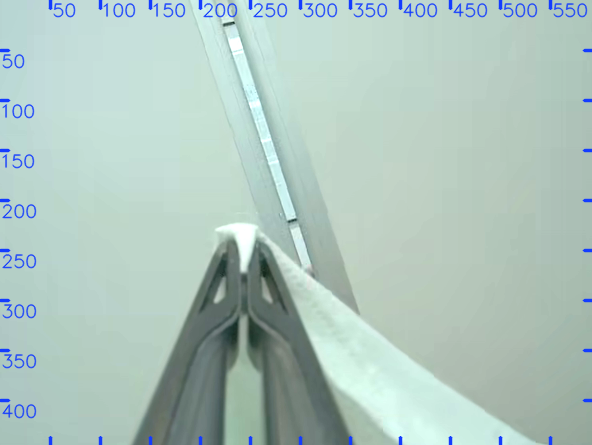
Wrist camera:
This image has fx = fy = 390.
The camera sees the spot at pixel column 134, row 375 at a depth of 420 mm.
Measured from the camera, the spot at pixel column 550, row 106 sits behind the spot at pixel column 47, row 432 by 174 mm.
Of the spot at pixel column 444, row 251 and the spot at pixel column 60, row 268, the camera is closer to the spot at pixel column 60, row 268.
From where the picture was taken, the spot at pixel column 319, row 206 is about 487 mm away.
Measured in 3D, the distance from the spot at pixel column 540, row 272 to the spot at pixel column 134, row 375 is 529 mm.
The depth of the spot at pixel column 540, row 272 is 551 mm.
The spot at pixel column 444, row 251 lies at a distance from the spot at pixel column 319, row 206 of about 170 mm.
